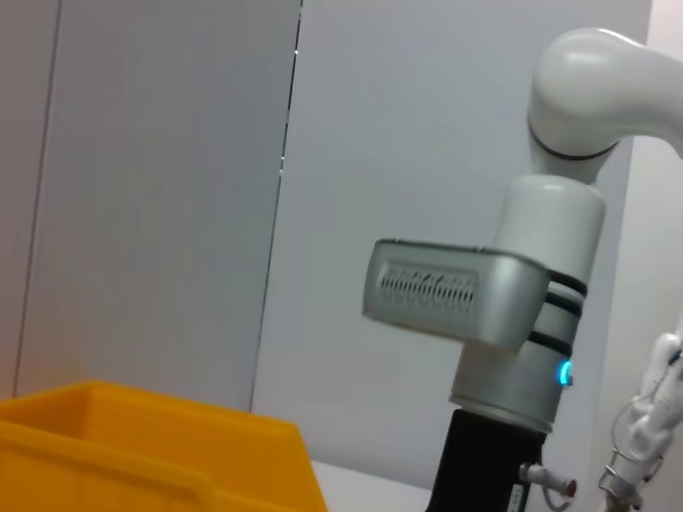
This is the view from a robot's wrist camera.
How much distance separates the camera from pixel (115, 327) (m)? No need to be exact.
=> I'd estimate 0.61m.
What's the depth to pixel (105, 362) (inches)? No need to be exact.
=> About 24in.
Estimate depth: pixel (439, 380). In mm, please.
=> I'd say 834mm.
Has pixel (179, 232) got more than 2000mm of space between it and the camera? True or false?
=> false
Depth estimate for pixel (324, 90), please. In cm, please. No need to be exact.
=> It's about 88cm away.
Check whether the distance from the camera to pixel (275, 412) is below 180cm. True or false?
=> true
